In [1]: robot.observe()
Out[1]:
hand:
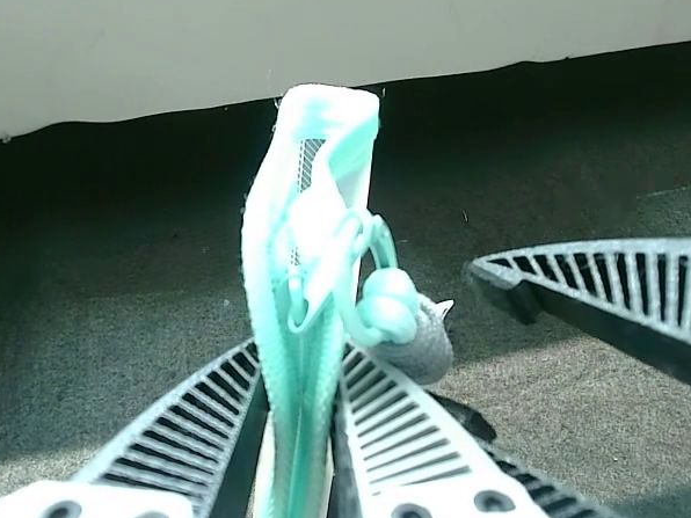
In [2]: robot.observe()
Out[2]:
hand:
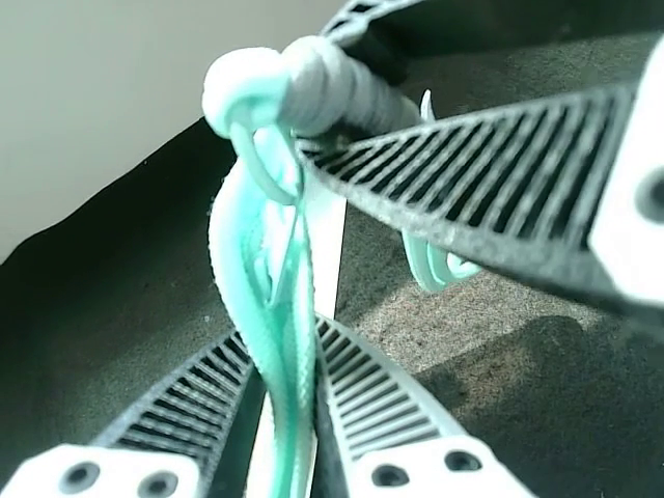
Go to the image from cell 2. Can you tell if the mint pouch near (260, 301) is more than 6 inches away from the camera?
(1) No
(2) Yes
1
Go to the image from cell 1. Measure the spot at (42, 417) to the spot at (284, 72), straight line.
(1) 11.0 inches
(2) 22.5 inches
1
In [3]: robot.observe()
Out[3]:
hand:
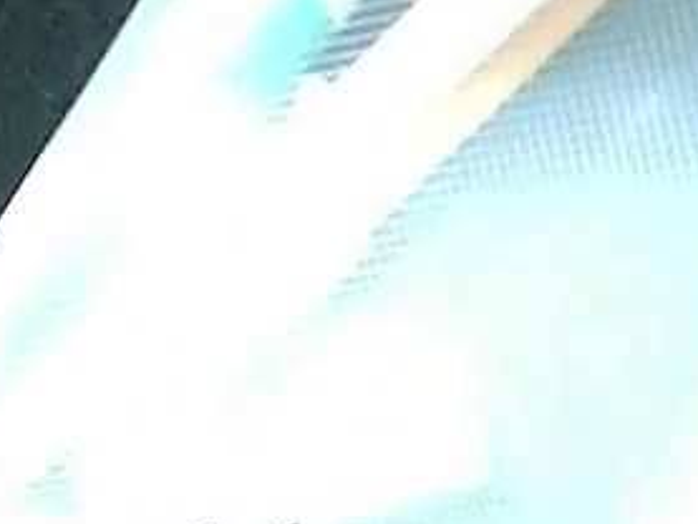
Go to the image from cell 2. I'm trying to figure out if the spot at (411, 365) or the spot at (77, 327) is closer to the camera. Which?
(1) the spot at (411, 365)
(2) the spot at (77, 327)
1
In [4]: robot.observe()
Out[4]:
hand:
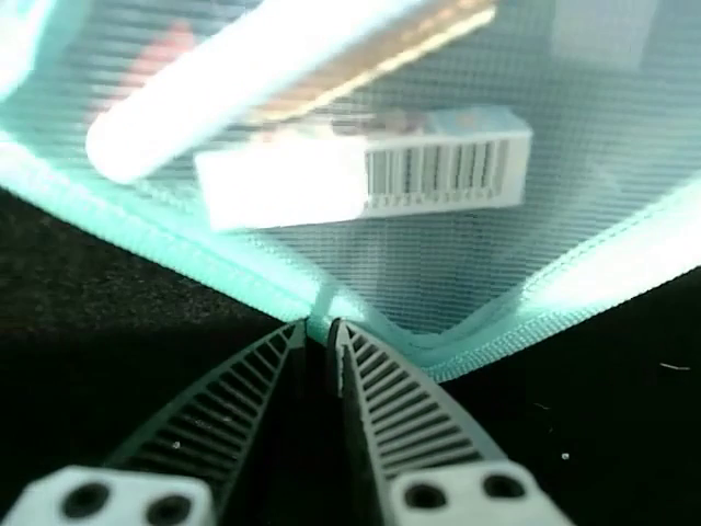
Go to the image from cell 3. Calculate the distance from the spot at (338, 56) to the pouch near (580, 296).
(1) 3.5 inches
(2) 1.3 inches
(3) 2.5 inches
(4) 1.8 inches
4
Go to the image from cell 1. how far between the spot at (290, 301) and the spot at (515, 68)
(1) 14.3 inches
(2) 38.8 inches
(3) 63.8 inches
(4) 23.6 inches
1
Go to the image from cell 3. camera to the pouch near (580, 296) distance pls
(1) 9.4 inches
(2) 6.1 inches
2
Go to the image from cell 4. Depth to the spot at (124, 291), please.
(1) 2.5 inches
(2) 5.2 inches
2
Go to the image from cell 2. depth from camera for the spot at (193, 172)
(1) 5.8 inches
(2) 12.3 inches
2
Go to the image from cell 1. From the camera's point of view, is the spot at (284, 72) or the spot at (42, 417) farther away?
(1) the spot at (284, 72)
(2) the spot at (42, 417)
1
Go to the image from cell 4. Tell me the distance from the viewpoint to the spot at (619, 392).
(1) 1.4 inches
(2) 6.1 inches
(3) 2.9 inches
2
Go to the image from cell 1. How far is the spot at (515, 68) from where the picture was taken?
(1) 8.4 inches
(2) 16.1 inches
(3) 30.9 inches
2
